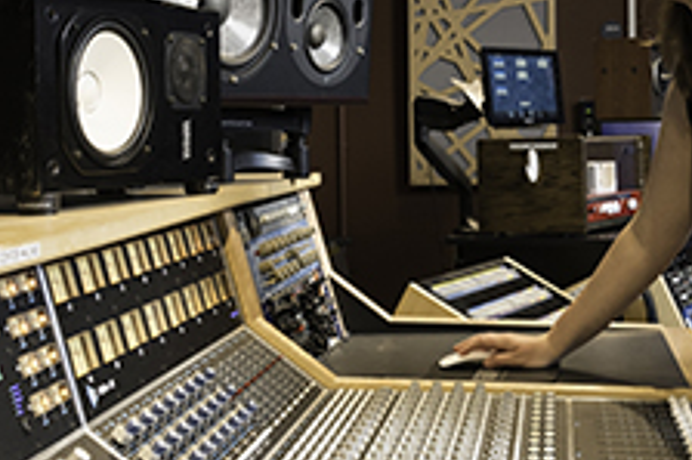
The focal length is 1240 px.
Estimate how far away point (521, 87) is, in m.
4.469
